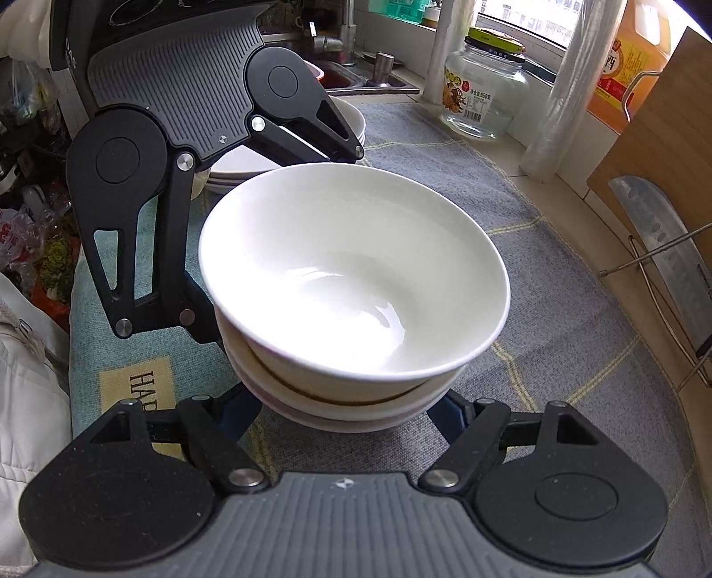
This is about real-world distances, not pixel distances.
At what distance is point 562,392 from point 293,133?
0.230 metres

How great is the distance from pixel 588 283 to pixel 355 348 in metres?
0.247

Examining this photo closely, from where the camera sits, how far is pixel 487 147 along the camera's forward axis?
1.205ft

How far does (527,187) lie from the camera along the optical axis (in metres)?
0.322

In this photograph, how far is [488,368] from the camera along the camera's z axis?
0.619 ft

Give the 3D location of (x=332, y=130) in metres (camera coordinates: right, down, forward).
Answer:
(-0.006, -0.093, 0.159)

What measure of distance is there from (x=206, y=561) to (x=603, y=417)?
0.253m

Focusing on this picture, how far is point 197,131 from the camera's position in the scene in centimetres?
11.1

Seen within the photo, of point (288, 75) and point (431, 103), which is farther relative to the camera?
point (431, 103)

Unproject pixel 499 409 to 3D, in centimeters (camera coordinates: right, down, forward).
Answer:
(4.6, 3.1, 8.7)

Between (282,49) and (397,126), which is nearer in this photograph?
(282,49)

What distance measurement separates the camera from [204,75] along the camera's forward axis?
0.342 feet

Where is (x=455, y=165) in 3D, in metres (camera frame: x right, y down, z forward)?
(0.119, -0.149, 0.318)

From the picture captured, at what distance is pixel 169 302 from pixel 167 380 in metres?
0.078

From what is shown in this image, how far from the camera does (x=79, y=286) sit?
19.4 cm

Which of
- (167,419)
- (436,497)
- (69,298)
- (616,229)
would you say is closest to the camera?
(436,497)

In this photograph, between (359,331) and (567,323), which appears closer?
(359,331)

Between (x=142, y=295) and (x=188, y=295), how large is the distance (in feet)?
0.357

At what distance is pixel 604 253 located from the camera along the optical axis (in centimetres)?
27.4

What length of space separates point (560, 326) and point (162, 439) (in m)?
0.257

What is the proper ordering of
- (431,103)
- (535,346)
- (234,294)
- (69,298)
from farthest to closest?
(69,298) → (431,103) → (535,346) → (234,294)

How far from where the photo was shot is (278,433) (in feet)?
0.528

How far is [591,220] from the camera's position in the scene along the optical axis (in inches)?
12.06
